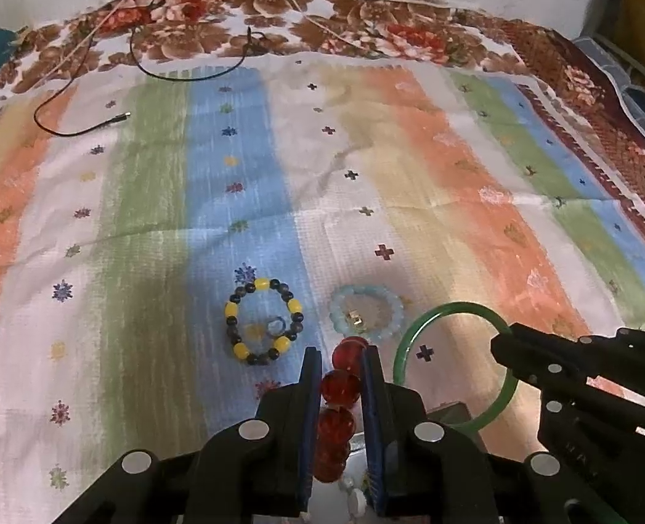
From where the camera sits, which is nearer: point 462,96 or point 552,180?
point 552,180

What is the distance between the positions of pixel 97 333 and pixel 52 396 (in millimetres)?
73

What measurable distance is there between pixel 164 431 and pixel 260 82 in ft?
1.766

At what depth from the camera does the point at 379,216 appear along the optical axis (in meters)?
0.422

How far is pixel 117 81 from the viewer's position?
544 mm

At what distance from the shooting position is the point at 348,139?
50.8cm

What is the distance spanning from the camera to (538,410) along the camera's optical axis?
0.984 ft

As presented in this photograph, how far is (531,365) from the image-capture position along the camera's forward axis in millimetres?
161

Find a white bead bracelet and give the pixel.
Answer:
(334, 515)

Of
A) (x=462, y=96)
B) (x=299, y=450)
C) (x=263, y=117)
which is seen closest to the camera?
(x=299, y=450)

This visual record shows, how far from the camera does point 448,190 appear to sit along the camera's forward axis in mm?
468

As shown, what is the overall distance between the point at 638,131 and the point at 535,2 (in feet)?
1.687

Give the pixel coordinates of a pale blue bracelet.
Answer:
(365, 315)

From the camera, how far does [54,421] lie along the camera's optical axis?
236mm

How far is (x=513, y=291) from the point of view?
0.390 metres

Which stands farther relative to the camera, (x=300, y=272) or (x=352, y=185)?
(x=352, y=185)

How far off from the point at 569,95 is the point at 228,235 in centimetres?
98.6

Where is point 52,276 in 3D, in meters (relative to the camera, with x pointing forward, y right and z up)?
(0.315, -0.277, -0.013)

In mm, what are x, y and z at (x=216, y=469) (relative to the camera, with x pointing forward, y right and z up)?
(62, -21, -39)
